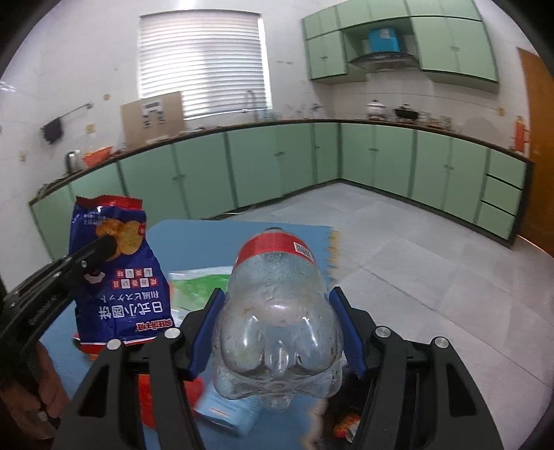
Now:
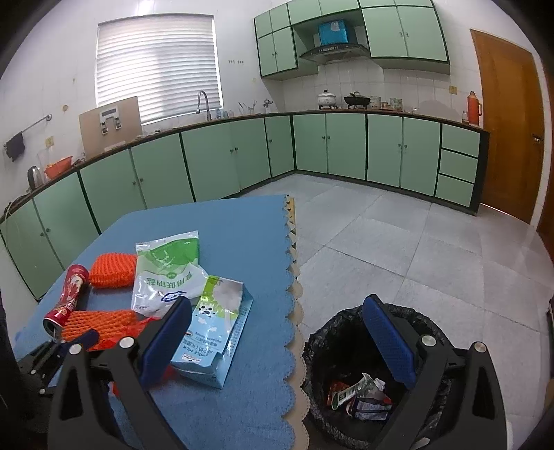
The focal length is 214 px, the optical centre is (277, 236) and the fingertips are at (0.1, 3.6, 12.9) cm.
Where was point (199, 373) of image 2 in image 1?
[226, 426]
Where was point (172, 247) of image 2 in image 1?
[210, 282]
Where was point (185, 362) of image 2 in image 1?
[214, 417]
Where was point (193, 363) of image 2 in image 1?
[221, 419]
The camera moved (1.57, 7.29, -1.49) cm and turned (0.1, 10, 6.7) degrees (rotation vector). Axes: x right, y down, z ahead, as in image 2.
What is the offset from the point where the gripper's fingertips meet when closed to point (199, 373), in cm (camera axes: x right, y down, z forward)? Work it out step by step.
Same point in image 1: (226, 426)
Lens distortion: too large to triangulate
Estimated depth ≈ 14.3 cm
Right of the camera ≈ -6.5 cm
Down from the camera ≈ 11.5 cm
From the fingertips = (right, down, depth) - fingertips = (-6.5, 11.5, 14.3) - (0.1, 3.6, 12.9) = (-6.6, 7.9, 1.4) cm
Between the fingers? no
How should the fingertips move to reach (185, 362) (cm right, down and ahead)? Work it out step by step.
Same point in image 1: (214, 417)
Lens distortion: too large to triangulate
Estimated depth ≈ 14.4 cm
Right of the camera ≈ -7.8 cm
Down from the camera ≈ 10.7 cm
From the fingertips = (right, down, depth) - fingertips = (-7.8, 10.7, 14.4) - (0.1, 3.6, 12.9) = (-7.9, 7.1, 1.5) cm
Between the fingers? no
